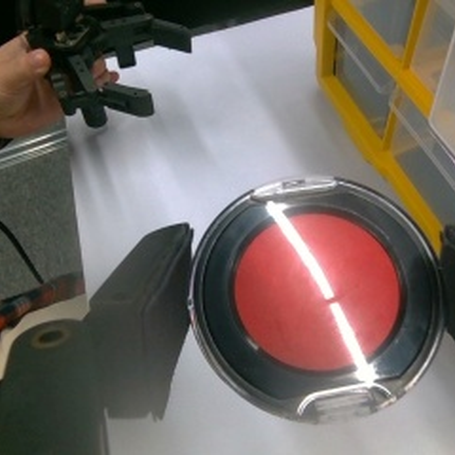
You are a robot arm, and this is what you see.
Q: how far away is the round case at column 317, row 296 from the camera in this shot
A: 95 millimetres
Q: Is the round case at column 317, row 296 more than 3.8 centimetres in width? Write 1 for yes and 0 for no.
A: 1
